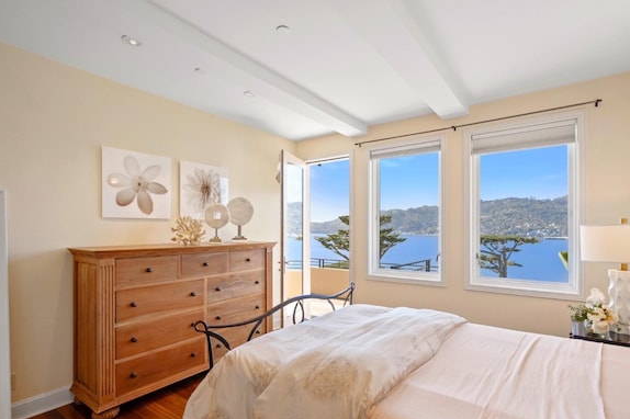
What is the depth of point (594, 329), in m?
2.199
